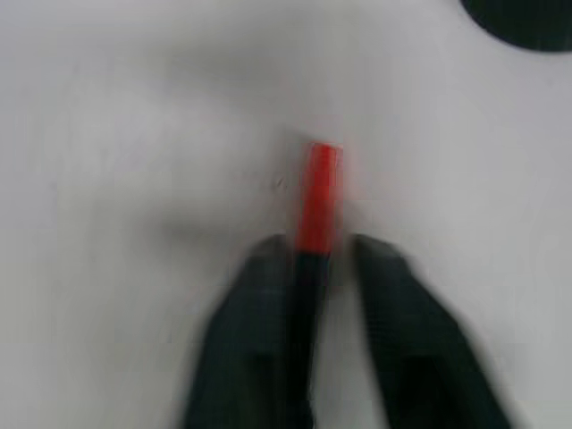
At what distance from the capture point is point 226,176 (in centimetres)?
10.7

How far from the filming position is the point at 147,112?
11.2 centimetres

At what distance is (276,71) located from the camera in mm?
113

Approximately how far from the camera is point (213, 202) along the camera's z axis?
0.350ft

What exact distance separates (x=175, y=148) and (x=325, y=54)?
5.7 cm

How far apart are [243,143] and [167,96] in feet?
0.099

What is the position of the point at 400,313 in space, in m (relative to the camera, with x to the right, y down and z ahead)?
(0.022, 0.019, 0.068)

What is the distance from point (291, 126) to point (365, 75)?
0.098 feet

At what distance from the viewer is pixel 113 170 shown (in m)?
0.109

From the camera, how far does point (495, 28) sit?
0.385ft

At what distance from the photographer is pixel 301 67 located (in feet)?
0.372

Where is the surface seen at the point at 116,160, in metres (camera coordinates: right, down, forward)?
(-0.053, -0.017, 0.110)

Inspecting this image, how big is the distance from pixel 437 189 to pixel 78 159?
111 millimetres

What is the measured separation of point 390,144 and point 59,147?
0.104m

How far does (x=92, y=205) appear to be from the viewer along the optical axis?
0.108 meters

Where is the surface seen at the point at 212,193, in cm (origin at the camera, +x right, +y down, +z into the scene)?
(-2.2, -0.7, 10.7)

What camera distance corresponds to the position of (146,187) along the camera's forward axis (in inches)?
4.25

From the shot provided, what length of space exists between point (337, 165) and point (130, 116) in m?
0.068
